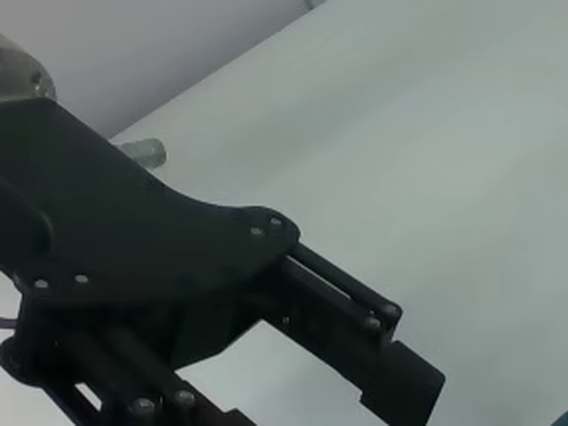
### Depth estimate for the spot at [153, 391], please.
The scene depth at the spot at [153, 391] is 10.6 in.

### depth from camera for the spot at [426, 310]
The camera is separated from the spot at [426, 310] by 19.1 in.

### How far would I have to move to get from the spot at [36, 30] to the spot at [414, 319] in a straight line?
The straight-line distance between the spot at [36, 30] and the spot at [414, 319] is 15.2 in.

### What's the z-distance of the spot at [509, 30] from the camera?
The camera sees the spot at [509, 30] at a depth of 25.6 in.

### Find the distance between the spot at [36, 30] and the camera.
Relative to the camera, the spot at [36, 30] sits at a depth of 30.4 in.

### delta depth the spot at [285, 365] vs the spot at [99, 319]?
The distance from the camera to the spot at [285, 365] minus the distance to the spot at [99, 319] comes out to 8.6 in.

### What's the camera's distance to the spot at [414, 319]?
From where the picture was taken, the spot at [414, 319] is about 19.1 in away.

